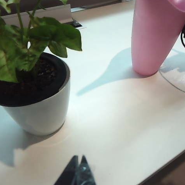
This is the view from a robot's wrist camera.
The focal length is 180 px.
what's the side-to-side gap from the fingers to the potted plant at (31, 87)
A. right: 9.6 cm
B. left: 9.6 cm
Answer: B. left: 9.6 cm
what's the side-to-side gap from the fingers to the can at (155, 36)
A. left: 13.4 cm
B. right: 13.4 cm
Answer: B. right: 13.4 cm
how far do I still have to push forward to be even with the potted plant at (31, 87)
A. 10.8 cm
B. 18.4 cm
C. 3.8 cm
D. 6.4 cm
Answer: B. 18.4 cm
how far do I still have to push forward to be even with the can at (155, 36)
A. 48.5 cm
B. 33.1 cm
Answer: B. 33.1 cm
